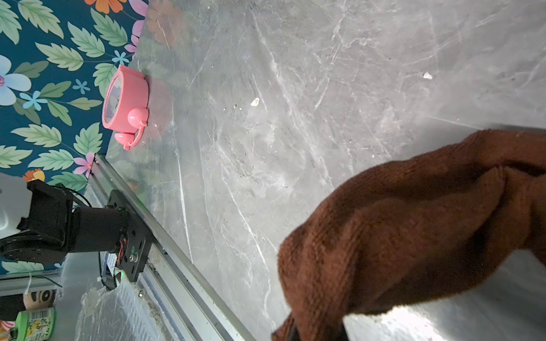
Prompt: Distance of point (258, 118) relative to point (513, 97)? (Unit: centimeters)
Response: 21.0 centimeters.

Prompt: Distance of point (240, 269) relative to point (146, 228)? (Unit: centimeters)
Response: 22.2 centimeters.

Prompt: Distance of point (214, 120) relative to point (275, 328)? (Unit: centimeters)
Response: 23.3 centimeters.

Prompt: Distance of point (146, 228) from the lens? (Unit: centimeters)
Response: 41.0 centimeters.

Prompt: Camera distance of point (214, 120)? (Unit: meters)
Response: 0.335 meters.

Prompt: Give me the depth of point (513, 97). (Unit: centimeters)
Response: 11.9 centimeters.

